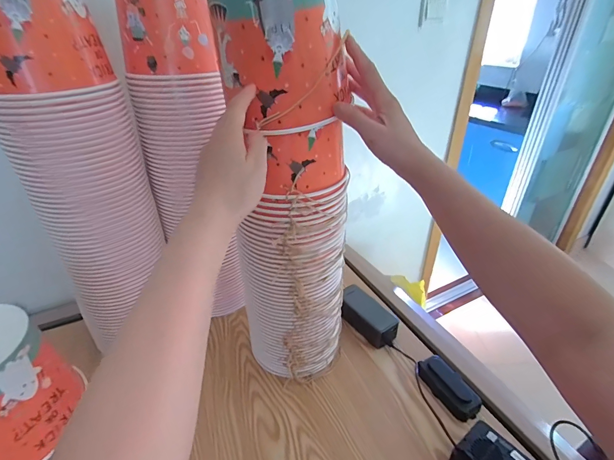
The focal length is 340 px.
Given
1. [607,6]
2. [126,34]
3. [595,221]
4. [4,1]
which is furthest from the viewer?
[595,221]

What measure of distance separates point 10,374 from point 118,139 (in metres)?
0.326

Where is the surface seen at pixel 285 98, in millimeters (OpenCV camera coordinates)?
(-22, -134, 346)

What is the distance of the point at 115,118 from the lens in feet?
1.614

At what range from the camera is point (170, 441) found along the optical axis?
0.201 metres

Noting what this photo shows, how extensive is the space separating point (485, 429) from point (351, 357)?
0.226m

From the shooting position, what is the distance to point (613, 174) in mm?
1947

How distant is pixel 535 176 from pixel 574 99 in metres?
0.376

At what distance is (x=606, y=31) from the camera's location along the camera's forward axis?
56.72 inches

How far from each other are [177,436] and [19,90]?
42.0 centimetres

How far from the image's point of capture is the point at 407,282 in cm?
113.9

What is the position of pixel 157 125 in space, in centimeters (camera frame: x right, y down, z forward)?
(-23.9, -16.6, 54.0)

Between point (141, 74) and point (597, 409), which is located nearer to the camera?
point (597, 409)

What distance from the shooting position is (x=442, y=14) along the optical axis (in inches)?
35.36

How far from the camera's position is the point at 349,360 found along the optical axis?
0.612m

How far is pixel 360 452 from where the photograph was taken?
0.489 metres

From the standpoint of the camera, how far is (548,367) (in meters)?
0.292

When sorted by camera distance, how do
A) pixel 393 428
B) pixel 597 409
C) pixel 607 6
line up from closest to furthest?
1. pixel 597 409
2. pixel 393 428
3. pixel 607 6

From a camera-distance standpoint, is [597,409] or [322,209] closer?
[597,409]

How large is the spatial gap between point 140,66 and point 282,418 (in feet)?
1.838

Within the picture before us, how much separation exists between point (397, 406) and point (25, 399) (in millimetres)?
488

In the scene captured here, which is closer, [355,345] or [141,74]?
[141,74]

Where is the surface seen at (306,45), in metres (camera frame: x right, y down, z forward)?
(-0.001, -0.178, 0.327)
